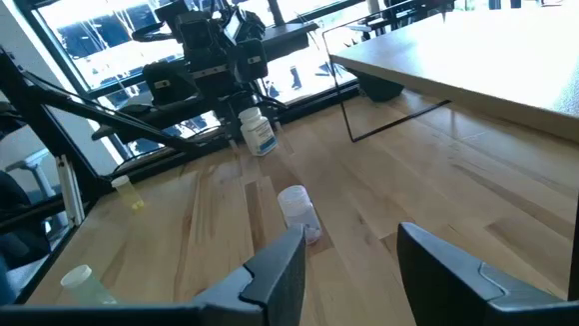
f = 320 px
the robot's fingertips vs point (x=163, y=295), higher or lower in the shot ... higher
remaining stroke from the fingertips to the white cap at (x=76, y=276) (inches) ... 7
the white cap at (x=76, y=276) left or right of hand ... left
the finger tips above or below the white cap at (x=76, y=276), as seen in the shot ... above
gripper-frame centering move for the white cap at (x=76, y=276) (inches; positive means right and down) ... (-11, 6)
